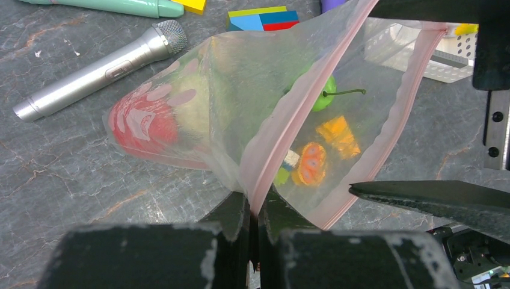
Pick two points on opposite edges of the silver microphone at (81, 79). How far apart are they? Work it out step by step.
Physical span ≈ 22.9 cm
Opposite edges: (15, 113), (182, 29)
Span in the image = √((182 − 15)² + (113 − 29)²) = 187 px
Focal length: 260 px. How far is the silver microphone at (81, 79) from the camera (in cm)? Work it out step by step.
Distance = focal length × physical span ÷ span in the image = 260 × 22.9 ÷ 187 = 31.8 cm
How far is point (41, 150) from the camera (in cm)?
33.4
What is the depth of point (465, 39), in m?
0.49
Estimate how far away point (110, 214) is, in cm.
33.8
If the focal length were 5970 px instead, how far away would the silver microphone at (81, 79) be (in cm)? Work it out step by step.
Distance = focal length × physical span ÷ span in the image = 5970 × 22.9 ÷ 187 = 731.1 cm
